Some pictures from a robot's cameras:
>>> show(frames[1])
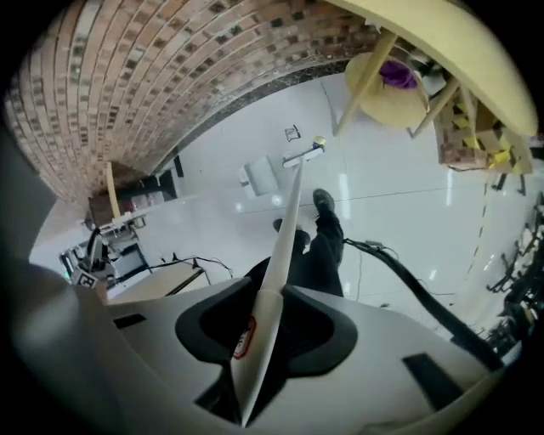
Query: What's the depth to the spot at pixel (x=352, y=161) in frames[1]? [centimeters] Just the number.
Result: 61.8
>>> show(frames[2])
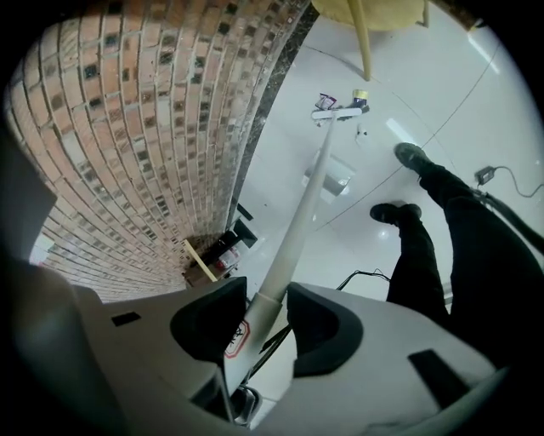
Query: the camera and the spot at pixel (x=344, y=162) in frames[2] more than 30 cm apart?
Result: Yes.
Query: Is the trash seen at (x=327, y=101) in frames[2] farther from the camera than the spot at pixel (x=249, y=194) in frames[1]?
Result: No.
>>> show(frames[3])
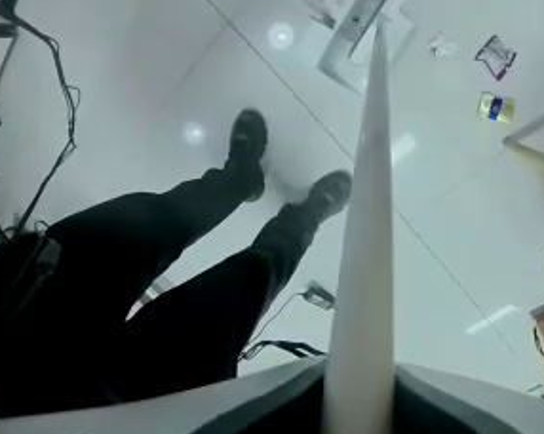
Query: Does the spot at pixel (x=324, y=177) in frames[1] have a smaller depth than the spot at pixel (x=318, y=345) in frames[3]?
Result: Yes.
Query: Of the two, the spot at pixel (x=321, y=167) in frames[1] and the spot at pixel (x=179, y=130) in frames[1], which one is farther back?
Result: spot at pixel (x=179, y=130) in frames[1]
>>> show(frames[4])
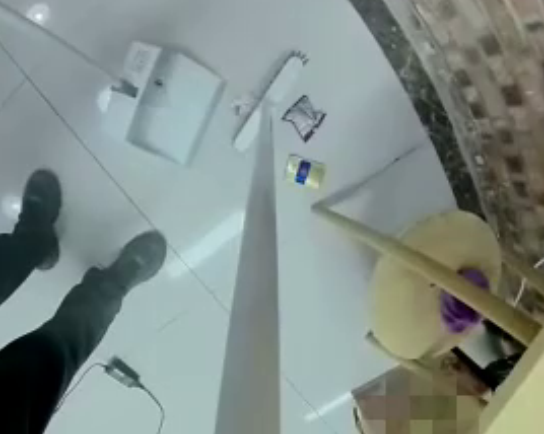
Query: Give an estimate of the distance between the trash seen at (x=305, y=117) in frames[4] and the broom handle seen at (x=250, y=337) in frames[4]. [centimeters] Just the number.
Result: 79.4
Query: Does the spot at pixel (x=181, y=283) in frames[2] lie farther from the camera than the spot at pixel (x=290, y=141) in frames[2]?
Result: Yes.
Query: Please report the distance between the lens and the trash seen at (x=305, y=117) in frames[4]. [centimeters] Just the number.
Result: 82.6
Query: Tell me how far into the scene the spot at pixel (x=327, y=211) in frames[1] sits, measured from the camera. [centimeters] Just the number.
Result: 67.6
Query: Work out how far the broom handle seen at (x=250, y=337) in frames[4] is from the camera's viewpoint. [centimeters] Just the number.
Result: 9.9
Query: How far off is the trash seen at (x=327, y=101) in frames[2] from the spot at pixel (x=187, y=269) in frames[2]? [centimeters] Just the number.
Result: 282.1
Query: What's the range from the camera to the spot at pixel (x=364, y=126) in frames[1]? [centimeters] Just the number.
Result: 52.6
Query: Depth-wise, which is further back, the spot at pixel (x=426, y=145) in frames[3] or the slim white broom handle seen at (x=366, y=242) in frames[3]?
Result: spot at pixel (x=426, y=145) in frames[3]
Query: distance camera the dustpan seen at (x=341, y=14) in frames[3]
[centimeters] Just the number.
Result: 62.8
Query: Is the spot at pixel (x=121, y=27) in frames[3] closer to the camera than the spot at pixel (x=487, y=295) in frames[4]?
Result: No.
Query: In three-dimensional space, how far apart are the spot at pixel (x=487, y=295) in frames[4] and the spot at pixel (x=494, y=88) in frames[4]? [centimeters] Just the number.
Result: 45.7
